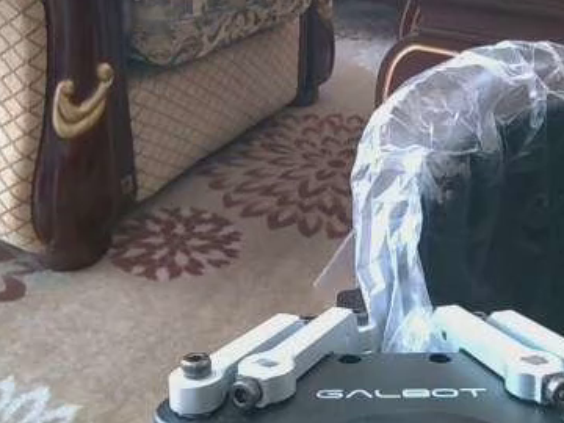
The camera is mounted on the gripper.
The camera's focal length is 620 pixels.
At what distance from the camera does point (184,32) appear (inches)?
Around 39.2 inches.
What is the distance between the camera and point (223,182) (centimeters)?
128.1 centimeters.
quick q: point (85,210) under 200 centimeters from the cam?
yes
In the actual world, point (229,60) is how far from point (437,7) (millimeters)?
Straight line: 620 millimeters.
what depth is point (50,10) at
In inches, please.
Somewhere near 32.2 inches.
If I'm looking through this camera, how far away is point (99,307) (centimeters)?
The depth is 94.5 centimeters.
